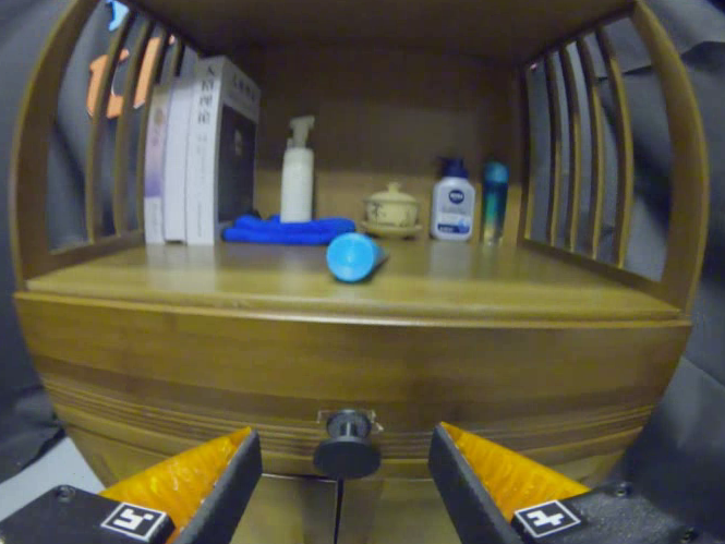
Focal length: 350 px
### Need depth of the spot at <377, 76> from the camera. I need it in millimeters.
about 526 millimeters

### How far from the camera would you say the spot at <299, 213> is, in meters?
about 0.518 meters

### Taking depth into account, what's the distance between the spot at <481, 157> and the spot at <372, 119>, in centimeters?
about 20.0 centimeters

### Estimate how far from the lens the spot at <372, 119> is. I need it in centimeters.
about 54.7 centimeters

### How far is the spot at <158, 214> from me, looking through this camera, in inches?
about 15.9 inches

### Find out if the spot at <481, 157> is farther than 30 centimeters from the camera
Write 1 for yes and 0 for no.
1

